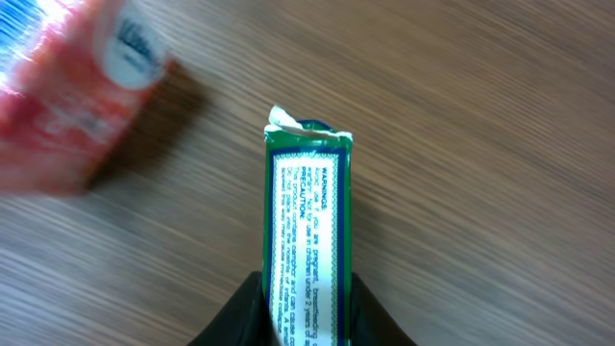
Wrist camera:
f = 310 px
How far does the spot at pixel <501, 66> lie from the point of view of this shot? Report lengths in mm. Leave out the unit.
151
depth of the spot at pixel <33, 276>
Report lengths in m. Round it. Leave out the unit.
0.12
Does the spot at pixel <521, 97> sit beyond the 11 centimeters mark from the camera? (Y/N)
Y.
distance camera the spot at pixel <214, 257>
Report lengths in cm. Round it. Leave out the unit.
13
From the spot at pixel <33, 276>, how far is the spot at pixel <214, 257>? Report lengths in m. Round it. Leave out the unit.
0.07
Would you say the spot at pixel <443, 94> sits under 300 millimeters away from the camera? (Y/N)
Y.
